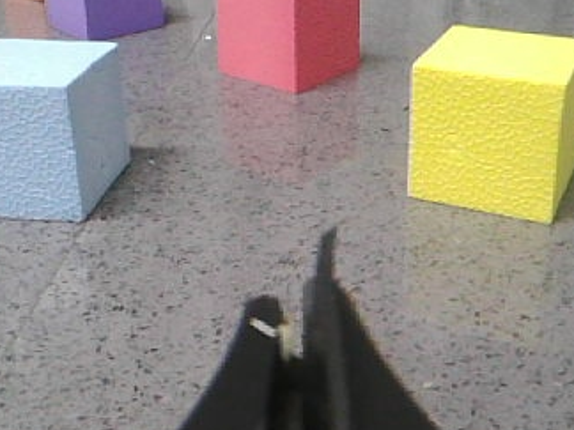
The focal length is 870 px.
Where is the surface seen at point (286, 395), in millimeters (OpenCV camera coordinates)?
(0, 19, 95)

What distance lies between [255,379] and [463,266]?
0.789 ft

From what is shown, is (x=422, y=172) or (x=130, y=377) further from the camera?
(x=422, y=172)

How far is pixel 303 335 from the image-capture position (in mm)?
104

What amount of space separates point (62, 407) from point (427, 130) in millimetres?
177

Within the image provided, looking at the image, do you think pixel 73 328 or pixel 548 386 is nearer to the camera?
pixel 548 386

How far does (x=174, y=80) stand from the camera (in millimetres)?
509

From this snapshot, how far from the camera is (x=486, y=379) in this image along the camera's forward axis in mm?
267

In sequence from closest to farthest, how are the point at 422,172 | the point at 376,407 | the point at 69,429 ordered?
1. the point at 376,407
2. the point at 69,429
3. the point at 422,172

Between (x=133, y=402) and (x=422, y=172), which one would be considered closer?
(x=133, y=402)

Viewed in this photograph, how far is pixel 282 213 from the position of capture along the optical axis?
0.36m

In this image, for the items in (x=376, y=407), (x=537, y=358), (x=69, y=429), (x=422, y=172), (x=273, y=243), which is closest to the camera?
(x=376, y=407)

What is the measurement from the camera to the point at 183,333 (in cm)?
29.0

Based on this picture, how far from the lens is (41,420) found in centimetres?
25.6

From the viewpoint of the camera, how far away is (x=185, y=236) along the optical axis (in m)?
0.35

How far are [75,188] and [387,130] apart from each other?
0.535ft

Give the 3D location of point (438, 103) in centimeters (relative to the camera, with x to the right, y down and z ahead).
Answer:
(6.0, -4.4, 34.5)

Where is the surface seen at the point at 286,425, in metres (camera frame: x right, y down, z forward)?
(0.000, 0.021, 0.092)

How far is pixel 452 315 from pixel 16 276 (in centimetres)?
15.7

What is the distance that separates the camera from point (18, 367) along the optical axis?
277mm

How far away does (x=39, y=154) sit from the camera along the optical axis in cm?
34.6

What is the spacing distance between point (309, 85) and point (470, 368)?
0.825ft

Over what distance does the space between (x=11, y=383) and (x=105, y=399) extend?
0.03 meters
